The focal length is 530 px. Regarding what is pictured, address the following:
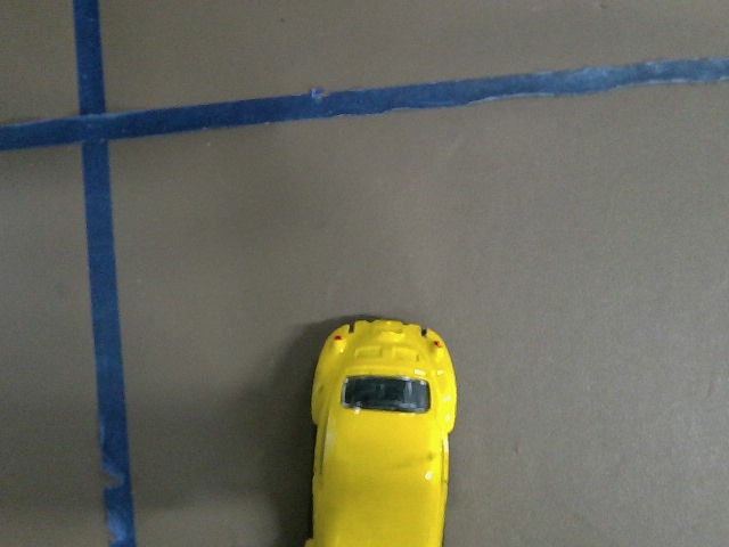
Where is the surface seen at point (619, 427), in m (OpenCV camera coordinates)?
(0.090, 0.056, 0.187)

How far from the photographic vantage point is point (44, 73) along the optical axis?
0.198 meters

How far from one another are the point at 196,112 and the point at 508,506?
0.182 m

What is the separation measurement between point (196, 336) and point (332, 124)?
3.63 inches

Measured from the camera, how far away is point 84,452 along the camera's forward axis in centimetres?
18.9

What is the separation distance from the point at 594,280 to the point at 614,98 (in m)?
0.068

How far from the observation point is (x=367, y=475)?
0.489 feet

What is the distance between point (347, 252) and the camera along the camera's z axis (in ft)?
0.631

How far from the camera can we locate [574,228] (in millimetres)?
192

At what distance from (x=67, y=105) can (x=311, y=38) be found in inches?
3.73

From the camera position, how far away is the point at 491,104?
19.5cm

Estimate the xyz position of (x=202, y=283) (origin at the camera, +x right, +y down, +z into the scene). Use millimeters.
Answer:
(-60, 4, 192)

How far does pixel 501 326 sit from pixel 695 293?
0.071m

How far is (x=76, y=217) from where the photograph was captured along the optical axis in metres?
0.194

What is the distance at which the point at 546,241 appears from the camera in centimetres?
19.2

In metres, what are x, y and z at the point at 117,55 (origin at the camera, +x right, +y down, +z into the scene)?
(-0.093, -0.081, 0.198)

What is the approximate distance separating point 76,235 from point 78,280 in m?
0.017

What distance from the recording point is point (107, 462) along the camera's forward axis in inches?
7.45
